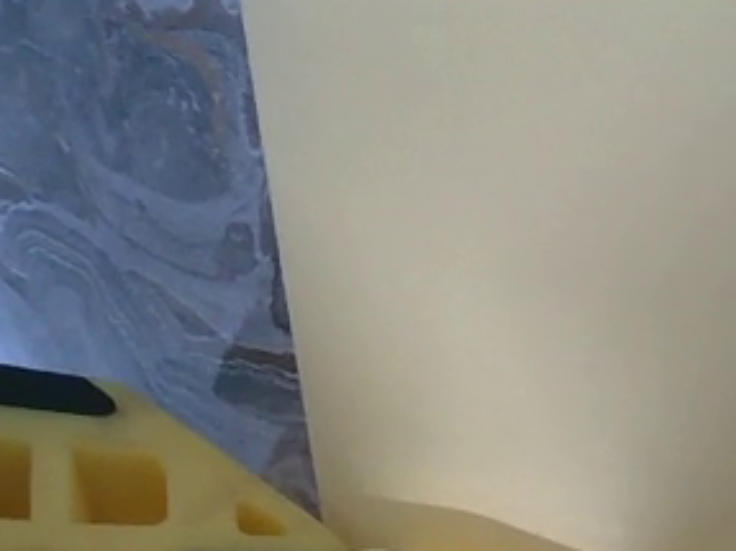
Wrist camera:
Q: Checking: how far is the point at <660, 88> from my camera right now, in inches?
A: 3.2 inches
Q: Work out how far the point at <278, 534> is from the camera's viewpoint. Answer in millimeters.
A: 119 millimeters
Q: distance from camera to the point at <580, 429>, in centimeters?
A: 9.4 centimeters
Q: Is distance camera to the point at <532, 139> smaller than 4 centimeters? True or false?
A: false
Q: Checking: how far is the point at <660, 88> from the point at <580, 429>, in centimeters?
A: 3.3 centimeters
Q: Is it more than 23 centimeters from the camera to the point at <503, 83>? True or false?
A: false
